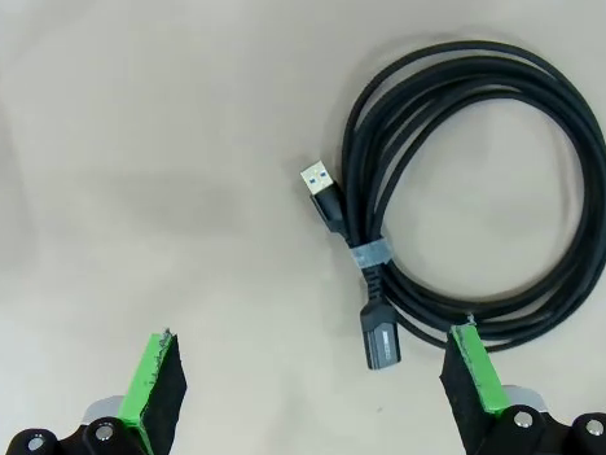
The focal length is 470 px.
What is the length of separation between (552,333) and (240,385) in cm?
18.7

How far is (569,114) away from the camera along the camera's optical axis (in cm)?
20.6

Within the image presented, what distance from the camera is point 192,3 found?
0.210 meters

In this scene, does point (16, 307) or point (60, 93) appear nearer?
point (60, 93)

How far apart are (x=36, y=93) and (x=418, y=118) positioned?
20.1 centimetres

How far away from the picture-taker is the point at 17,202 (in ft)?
0.777

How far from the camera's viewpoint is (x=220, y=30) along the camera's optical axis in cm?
21.3

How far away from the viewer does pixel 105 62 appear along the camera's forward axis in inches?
8.57

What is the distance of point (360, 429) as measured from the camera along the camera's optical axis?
266 millimetres

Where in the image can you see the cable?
(372, 254)

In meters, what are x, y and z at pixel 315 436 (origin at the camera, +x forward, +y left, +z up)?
(0.268, -0.007, -0.127)

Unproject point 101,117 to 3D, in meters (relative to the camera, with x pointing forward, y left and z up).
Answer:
(0.225, 0.104, 0.058)

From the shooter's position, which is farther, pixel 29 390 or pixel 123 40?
pixel 29 390

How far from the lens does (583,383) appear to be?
255 millimetres

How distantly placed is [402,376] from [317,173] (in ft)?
0.414

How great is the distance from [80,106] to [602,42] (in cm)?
28.1

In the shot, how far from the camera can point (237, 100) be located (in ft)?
0.726

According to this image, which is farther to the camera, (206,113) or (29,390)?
(29,390)
